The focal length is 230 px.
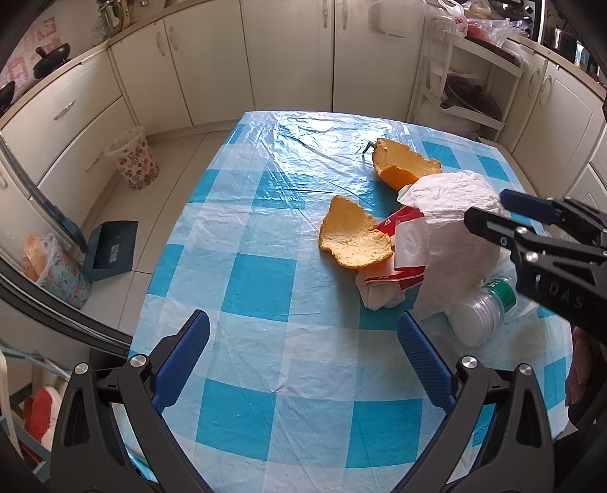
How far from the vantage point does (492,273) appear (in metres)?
0.148

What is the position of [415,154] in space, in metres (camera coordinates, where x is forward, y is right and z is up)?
(0.249, 0.139, 0.113)

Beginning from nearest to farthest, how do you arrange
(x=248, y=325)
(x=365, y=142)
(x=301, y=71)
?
(x=248, y=325) → (x=365, y=142) → (x=301, y=71)

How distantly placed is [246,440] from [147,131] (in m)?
1.506

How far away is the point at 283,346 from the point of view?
16.1 cm

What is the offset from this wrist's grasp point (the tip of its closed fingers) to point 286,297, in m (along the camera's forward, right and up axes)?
(0.052, -0.012, -0.006)

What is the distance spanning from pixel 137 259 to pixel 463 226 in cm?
92.1

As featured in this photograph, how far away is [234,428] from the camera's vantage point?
0.407 feet

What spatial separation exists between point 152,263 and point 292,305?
734 mm

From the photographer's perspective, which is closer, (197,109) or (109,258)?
(109,258)

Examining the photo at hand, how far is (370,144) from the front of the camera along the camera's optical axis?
261 mm

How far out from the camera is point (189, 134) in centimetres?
108.9

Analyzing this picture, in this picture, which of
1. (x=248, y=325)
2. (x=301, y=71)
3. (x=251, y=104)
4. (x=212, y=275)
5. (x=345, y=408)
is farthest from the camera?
(x=251, y=104)

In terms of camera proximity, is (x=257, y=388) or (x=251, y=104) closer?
(x=257, y=388)

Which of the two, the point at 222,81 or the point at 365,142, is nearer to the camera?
the point at 365,142

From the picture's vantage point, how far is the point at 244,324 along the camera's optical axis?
0.170 m

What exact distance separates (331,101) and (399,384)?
3.559ft

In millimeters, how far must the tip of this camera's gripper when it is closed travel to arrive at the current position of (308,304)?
50

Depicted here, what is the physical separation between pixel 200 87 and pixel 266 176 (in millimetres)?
1004

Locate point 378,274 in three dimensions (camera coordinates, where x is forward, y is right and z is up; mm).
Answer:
(166, 56, -21)

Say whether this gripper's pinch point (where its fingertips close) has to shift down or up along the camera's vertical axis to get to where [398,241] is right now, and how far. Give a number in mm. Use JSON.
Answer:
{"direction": "up", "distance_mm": 38}

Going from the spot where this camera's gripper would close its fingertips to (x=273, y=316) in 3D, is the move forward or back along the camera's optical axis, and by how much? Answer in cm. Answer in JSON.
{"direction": "forward", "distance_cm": 4.4}

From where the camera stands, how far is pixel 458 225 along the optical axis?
5.01 inches

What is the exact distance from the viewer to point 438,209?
0.448 ft

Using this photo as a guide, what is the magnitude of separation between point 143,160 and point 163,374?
3.634 ft

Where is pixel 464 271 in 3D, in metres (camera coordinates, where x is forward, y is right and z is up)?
(0.141, 0.120, -0.019)

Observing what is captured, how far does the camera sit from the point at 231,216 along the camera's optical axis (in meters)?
0.229
